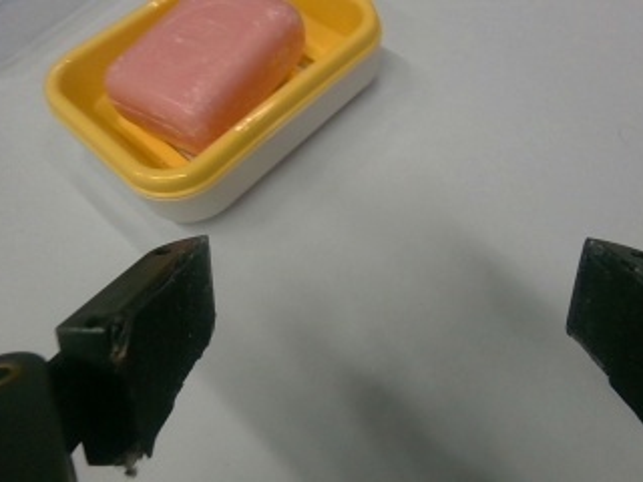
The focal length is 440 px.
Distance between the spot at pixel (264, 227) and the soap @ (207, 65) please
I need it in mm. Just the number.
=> 67
